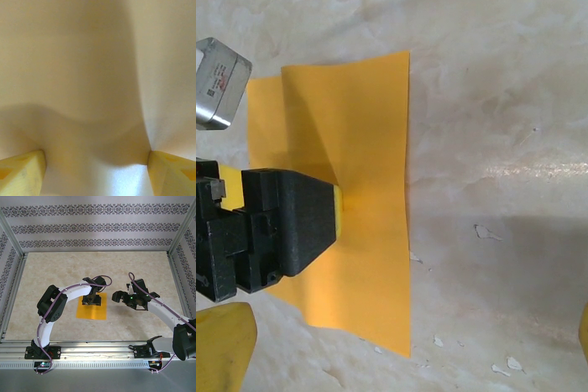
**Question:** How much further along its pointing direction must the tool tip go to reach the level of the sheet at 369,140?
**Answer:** 14.5 centimeters ahead.

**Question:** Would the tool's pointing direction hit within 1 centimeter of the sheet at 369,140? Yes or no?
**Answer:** no

